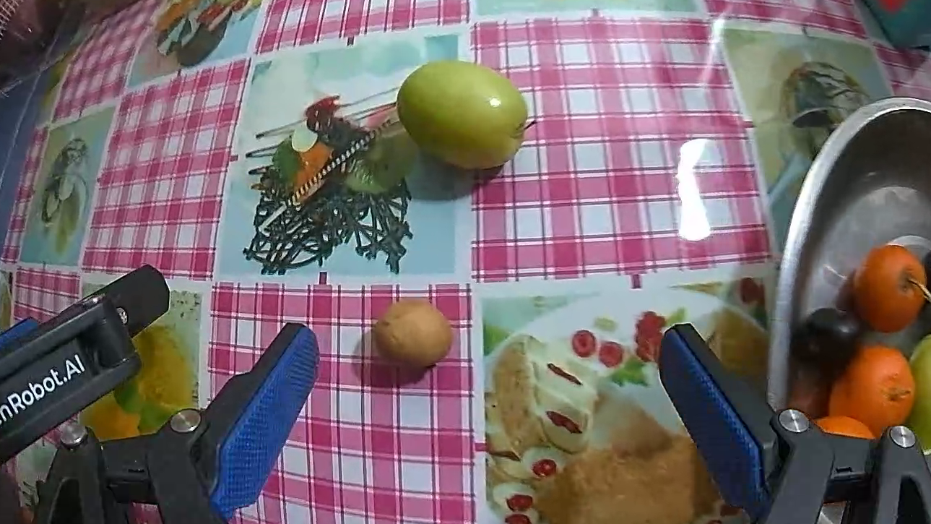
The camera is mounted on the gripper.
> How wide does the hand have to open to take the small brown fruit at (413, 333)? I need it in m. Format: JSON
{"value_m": 0.024}
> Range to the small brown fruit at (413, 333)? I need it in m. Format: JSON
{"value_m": 0.136}
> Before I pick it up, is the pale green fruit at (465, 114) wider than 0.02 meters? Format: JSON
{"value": true}
